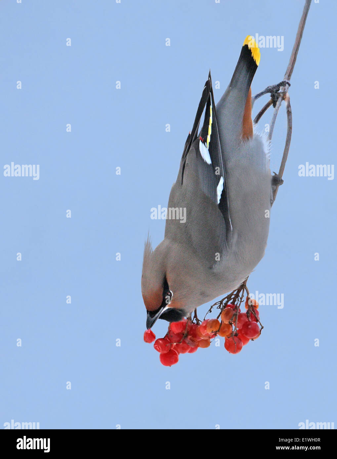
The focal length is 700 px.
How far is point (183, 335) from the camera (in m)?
0.420
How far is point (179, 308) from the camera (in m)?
0.406
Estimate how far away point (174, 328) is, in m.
0.423
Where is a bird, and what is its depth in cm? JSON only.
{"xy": [212, 203], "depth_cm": 42.9}
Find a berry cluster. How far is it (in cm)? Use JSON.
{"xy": [208, 331], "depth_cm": 40.1}
